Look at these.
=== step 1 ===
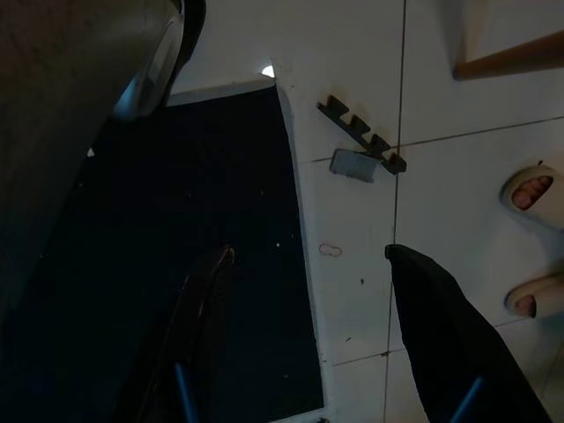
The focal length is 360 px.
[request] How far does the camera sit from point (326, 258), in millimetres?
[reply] Approximately 754 mm
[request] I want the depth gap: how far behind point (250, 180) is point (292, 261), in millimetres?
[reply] Approximately 105 mm
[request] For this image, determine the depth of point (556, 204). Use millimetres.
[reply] Approximately 741 mm
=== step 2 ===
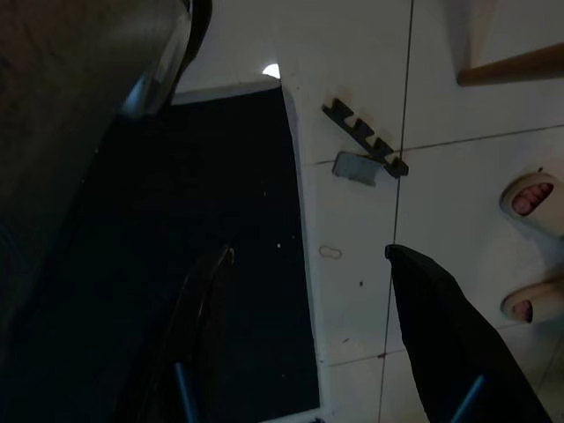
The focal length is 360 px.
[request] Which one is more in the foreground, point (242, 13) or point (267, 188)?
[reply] Point (242, 13)
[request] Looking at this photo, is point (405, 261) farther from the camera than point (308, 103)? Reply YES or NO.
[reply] NO
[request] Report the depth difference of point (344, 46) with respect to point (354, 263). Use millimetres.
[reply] Approximately -220 mm
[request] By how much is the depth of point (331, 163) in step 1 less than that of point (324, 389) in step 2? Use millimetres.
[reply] 326 mm
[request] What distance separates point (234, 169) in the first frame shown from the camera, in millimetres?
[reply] Approximately 620 mm
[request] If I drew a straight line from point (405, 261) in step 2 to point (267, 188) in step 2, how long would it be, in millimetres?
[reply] Approximately 552 mm
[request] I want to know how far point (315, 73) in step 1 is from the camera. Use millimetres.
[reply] Approximately 568 mm
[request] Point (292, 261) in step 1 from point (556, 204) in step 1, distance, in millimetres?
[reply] Approximately 564 mm
